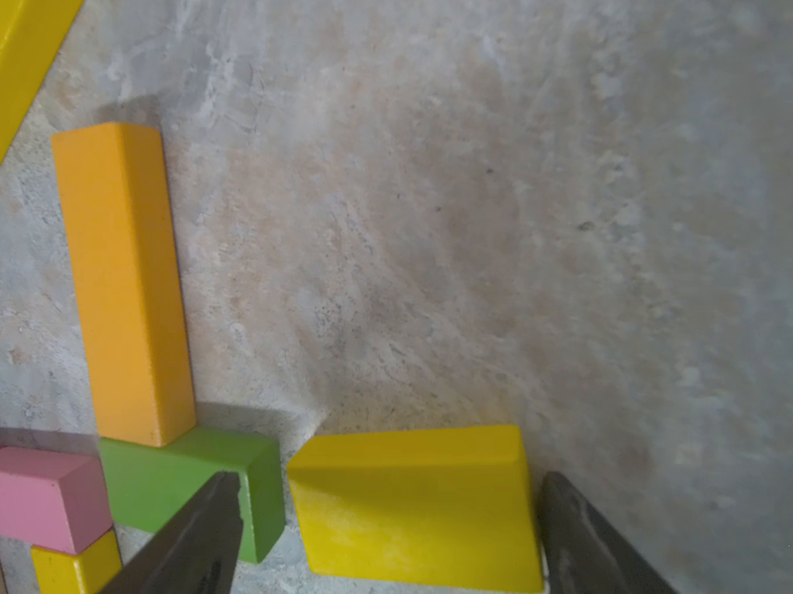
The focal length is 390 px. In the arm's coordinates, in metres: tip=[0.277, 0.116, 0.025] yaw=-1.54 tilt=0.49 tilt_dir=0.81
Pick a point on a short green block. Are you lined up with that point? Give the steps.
Short green block: pixel (154, 478)
Where the gripper would land: (386, 488)
Error right in the image ≈ -0.077 m
Error up in the image ≈ -0.016 m (as if seen from straight overhead; perspective puts the point's pixel above the landing spot)
Image right, in the arm's axes = (cos(yaw), sin(yaw)) = (cos(-1.54), sin(-1.54)) = (0.031, -1.000)
Image up, in the arm's axes = (-sin(yaw), cos(yaw)) = (1.000, 0.031)
Move = error right × image right + error up × image up = -0.077 × (0.031, -1.000) + (-0.016) × (1.000, 0.031) = (-0.018, 0.077) m
New position = tip + move = (0.277, 0.116) + (-0.018, 0.077) = (0.259, 0.193) m
Length of the move = √((-0.018)² + 0.077²) = 0.079 m
Lined up (within 0.02 m)? 0.079 ≥ 0.02, so no
